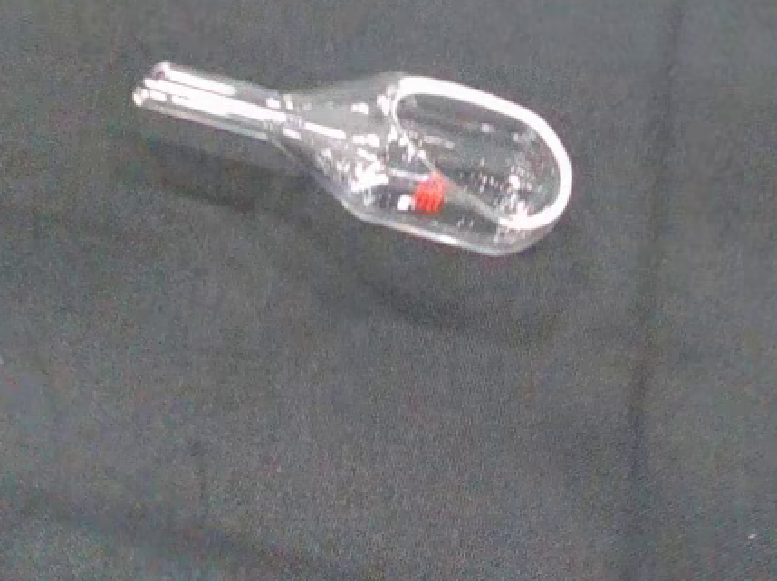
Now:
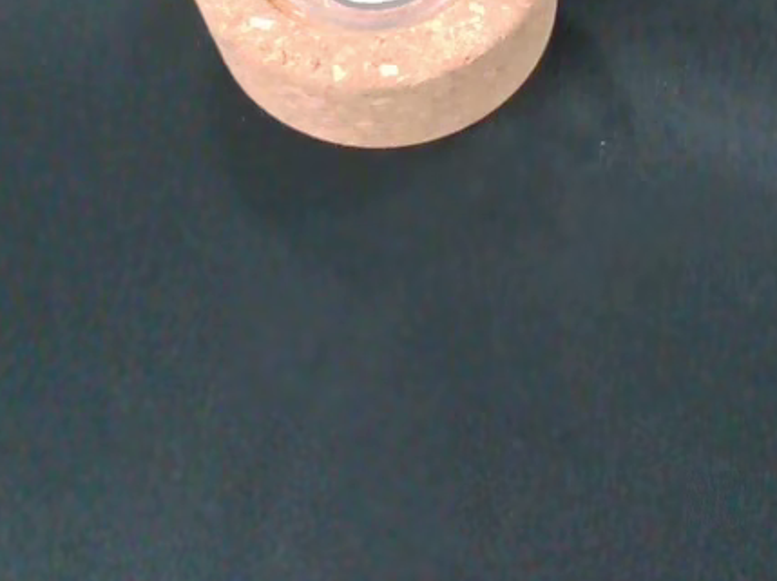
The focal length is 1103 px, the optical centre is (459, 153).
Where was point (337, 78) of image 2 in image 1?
out of view
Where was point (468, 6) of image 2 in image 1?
out of view
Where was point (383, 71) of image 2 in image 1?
out of view
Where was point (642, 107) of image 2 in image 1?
out of view
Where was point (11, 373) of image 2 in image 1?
out of view
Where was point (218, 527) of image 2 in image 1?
out of view
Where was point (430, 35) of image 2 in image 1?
out of view
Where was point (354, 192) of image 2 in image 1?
out of view
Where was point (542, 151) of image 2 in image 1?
out of view
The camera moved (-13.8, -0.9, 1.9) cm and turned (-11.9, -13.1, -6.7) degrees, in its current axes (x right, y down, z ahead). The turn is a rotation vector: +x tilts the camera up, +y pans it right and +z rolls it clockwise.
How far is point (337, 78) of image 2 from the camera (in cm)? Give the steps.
Match in image 1: out of view, so can't triangulate
Depth: about 21.2 cm
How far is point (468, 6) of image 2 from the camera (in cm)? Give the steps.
Match in image 1: out of view, so can't triangulate
Depth: about 21.8 cm
